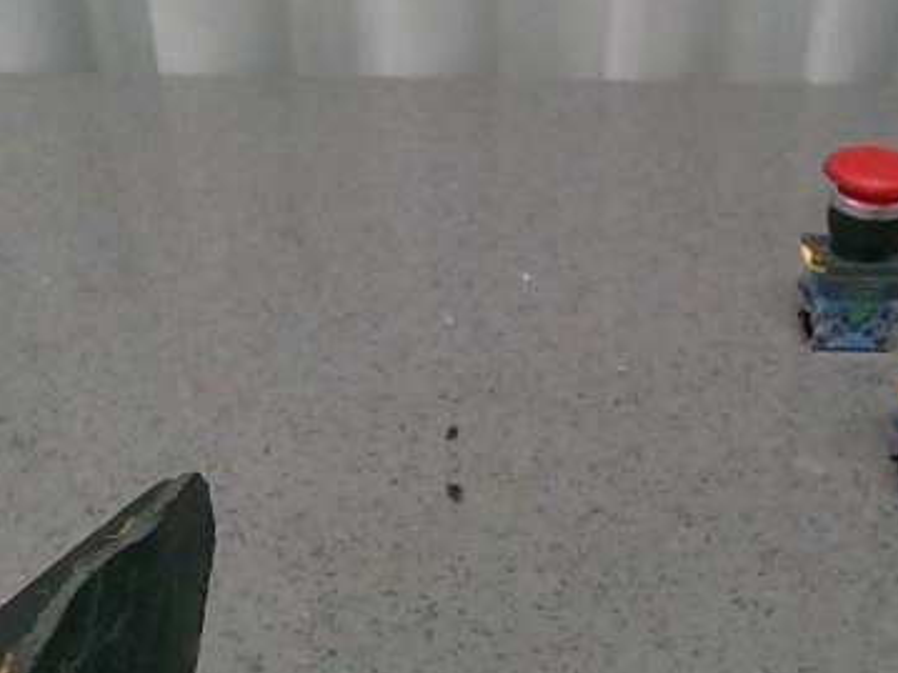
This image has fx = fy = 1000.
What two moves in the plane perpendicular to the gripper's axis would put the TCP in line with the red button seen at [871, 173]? It's 0.123 m to the right and 0.078 m down in the gripper's frame.
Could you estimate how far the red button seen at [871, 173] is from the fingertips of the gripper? 0.300 m away.
